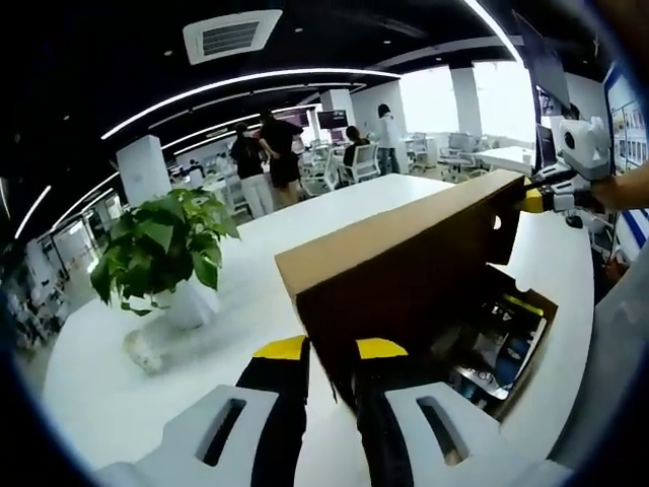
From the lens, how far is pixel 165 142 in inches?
165.25

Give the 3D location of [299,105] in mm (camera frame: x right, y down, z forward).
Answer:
(-1062, -4554, 6083)

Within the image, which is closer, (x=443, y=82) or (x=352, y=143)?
(x=352, y=143)

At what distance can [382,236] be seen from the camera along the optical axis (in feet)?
0.376

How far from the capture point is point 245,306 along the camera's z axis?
44.3 centimetres

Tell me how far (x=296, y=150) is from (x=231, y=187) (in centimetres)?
120.9

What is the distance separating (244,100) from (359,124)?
375.6 cm

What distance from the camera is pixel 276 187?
2.858 meters

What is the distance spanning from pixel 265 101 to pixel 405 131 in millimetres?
4173

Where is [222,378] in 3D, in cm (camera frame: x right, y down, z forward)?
(-18.8, 23.7, 27.8)

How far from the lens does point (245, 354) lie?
0.326 metres

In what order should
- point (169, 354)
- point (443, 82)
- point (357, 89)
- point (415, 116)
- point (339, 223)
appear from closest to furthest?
point (169, 354) < point (339, 223) < point (443, 82) < point (415, 116) < point (357, 89)

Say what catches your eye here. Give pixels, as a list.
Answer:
- shoe box (507, 345)

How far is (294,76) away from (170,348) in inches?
227.66

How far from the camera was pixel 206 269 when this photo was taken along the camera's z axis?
1.020 ft

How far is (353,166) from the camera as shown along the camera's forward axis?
3000 millimetres

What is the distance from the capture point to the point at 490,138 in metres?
3.235

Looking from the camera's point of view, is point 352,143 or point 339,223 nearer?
point 339,223
